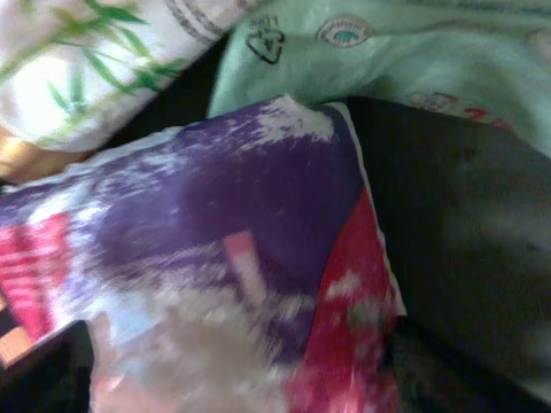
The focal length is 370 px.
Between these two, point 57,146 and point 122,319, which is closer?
point 122,319

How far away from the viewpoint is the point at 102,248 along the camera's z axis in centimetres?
10.1

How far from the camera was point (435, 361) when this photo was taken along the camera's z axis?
0.08m

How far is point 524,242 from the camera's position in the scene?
0.399 ft

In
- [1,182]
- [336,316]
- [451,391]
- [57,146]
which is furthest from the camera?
[1,182]

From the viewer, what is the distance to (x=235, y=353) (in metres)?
0.09

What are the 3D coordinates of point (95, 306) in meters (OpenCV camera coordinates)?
(-0.050, 0.028, 0.100)

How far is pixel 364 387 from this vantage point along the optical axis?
9.5 cm

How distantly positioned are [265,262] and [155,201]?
3.4 centimetres

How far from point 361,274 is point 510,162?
0.192 feet

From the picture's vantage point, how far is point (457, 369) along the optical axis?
7.0 centimetres

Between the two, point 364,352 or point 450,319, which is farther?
point 450,319

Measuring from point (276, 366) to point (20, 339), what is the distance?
0.392 ft

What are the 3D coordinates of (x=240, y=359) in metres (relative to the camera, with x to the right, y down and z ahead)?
(-0.009, 0.038, 0.093)

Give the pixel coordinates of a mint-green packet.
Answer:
[427,69]

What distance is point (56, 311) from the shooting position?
0.349ft

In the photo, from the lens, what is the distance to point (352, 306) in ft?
0.32

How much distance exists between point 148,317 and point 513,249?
0.11m
